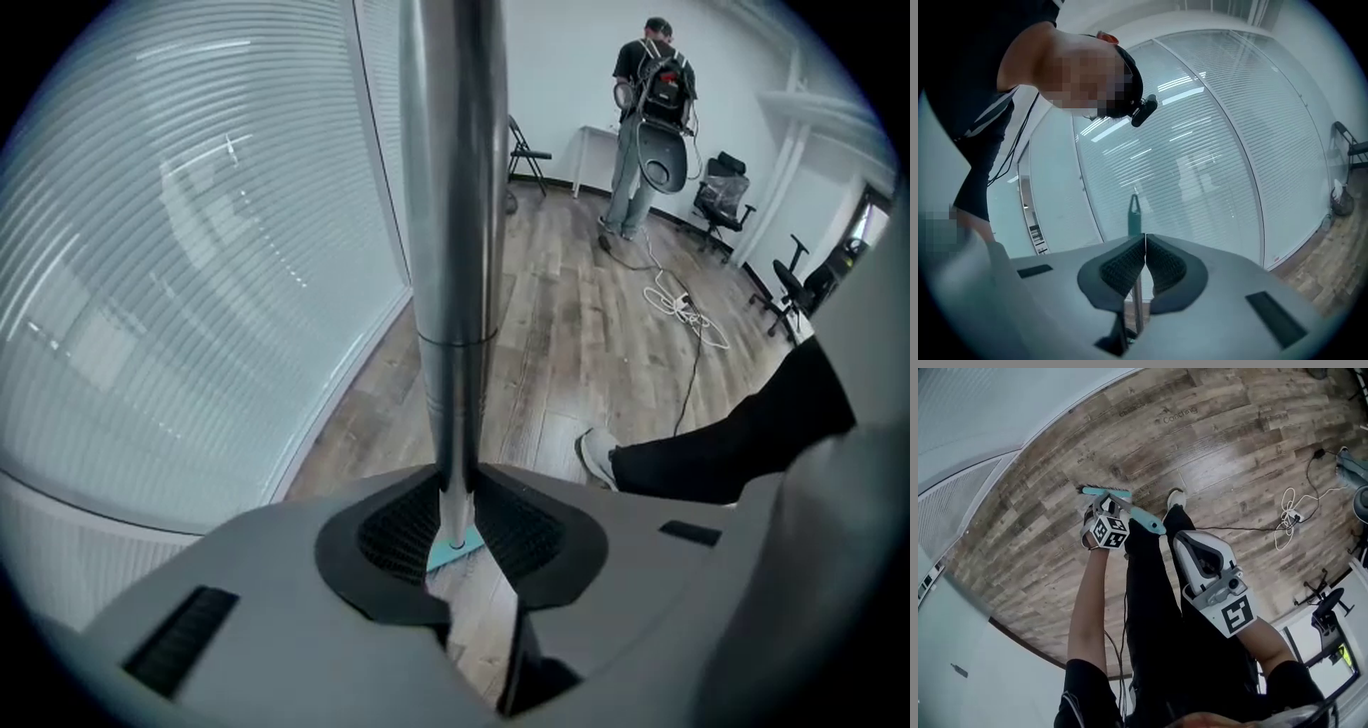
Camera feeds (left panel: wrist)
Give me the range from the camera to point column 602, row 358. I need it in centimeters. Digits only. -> 63.7
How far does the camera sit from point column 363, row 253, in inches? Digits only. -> 23.6
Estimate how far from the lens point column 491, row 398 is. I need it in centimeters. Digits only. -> 59.5
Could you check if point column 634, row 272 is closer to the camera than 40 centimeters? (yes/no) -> no
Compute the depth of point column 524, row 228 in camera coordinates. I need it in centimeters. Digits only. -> 119.7
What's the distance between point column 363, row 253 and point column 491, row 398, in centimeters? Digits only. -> 58.9
